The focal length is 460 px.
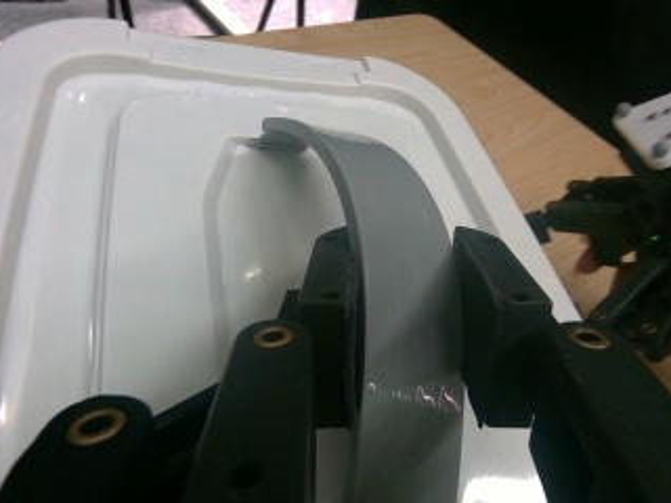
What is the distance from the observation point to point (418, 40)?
0.59m

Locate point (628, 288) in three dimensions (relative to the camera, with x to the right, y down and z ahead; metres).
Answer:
(0.145, 0.018, 0.215)

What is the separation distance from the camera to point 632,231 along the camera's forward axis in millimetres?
249

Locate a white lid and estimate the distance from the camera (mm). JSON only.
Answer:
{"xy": [76, 210], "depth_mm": 169}

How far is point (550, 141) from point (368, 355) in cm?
48.7

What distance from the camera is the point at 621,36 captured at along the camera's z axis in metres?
1.07

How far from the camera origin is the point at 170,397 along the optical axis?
0.385 feet

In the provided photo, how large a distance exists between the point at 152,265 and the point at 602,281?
350mm

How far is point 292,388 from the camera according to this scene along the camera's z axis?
62 millimetres

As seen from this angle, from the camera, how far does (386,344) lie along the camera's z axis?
8.4 cm

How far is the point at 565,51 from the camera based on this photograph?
1180 millimetres

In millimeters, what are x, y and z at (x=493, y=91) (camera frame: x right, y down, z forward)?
(192, -194, 539)

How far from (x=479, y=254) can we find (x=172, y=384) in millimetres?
85

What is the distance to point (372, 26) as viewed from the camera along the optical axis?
59.3cm

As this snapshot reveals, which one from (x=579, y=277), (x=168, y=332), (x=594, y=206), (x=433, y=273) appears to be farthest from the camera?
(x=579, y=277)

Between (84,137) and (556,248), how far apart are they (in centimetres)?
35.0

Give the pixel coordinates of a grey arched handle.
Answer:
[391,233]

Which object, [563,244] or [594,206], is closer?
[594,206]

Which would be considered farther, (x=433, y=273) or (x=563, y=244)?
(x=563, y=244)
